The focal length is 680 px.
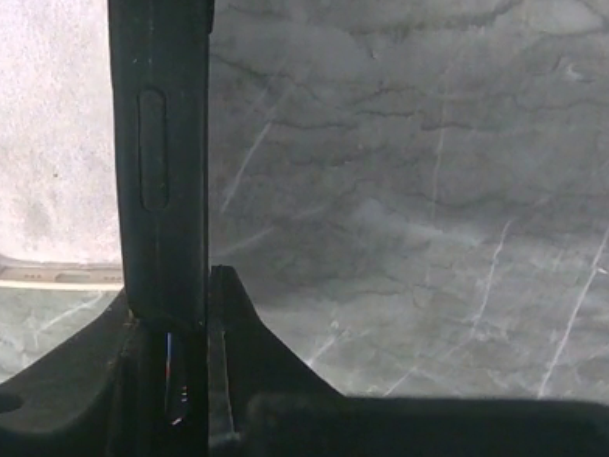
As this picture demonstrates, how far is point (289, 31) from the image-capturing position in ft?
0.521

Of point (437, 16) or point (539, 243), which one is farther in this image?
point (539, 243)

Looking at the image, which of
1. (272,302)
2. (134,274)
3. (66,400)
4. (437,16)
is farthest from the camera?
(272,302)

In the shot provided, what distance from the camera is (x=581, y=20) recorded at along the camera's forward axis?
0.149 m

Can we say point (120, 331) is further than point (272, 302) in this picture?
No

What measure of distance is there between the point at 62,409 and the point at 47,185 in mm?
135

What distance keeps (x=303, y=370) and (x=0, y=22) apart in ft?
0.432

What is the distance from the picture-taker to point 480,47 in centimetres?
15.5

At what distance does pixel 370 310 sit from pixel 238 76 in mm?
77

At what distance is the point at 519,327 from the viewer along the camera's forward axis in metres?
0.193

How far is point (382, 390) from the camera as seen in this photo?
0.213 meters

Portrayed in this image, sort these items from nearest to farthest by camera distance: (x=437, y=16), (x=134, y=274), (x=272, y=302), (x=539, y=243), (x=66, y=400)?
(x=66, y=400) < (x=134, y=274) < (x=437, y=16) < (x=539, y=243) < (x=272, y=302)

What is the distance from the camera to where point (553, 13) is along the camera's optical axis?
0.149m

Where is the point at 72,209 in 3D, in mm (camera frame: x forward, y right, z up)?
(194, -69, 6)

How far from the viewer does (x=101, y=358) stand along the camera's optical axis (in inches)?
3.51

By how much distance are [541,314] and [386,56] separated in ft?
0.269

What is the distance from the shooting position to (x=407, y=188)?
6.92 inches

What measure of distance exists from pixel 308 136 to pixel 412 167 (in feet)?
0.088

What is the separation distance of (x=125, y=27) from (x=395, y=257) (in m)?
0.122

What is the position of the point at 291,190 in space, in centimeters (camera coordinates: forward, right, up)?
(18.1, -0.4, 1.0)

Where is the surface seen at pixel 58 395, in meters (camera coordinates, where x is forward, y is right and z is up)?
(0.076, -0.028, -0.019)

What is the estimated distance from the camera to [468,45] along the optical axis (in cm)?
15.5

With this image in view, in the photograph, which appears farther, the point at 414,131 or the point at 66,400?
the point at 414,131
